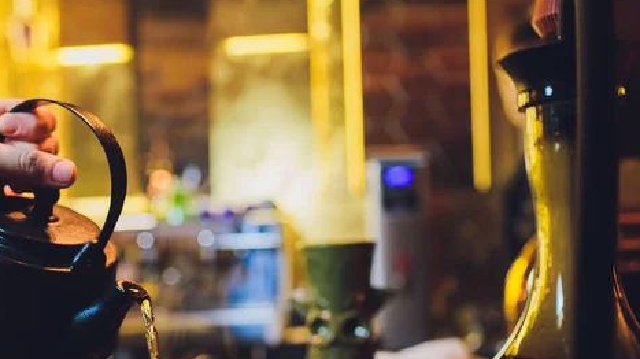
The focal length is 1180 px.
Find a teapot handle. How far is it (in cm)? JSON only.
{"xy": [110, 156], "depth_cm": 73.8}
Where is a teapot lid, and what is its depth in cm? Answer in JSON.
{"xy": [37, 229], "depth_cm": 75.8}
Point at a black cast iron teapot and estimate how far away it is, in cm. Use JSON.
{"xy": [28, 280], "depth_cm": 73.1}
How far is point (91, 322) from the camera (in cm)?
75.0
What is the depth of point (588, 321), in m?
0.487
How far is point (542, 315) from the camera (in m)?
0.777
